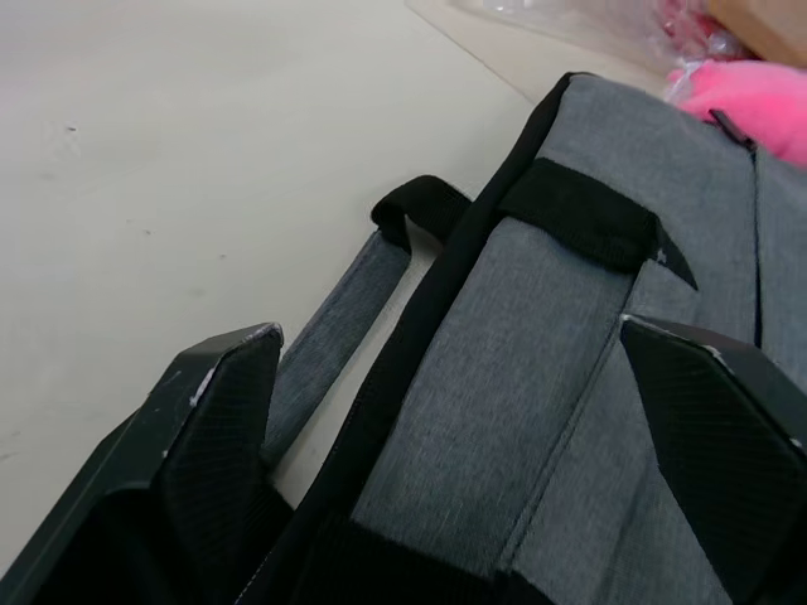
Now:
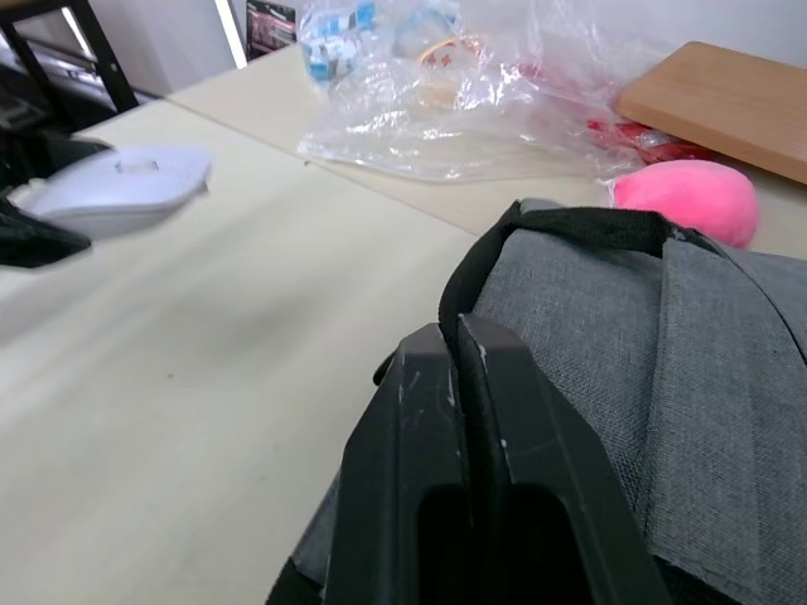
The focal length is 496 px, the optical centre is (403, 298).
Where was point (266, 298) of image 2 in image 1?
[231, 76]
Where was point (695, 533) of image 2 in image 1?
on the gripper
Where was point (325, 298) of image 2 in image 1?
[315, 100]
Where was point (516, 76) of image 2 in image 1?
out of view
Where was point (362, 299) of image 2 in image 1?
[364, 116]
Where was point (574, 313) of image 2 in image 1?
moved
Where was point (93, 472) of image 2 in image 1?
out of view
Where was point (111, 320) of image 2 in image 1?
out of view
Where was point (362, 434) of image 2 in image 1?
on the gripper
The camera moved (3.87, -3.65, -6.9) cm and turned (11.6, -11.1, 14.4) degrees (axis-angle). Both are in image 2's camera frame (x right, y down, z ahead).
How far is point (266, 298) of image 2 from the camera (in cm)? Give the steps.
Same point in image 1: (231, 76)
Lens distortion: small
Corrected for the turn = (231, 76) rotated by (-11.6, 11.1, -14.4) degrees = (307, 227)
Parallax in y = 227 − 298 = -71 px
Pixels from centre = 227 − 298 = -71 px
Depth = (focal length × move down − pixels from centre × move ahead) / parallax = (496 × (-3.65) − (-71) × (-6.9)) / (-71) = (-1810.4 − 489.9) / (-71) = -2300.3 / (-71) = 32.4 cm
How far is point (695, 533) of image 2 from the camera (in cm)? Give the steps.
Same point in image 1: it moves with the camera, so can't triangulate
Depth by eye ≈ 8.0 cm
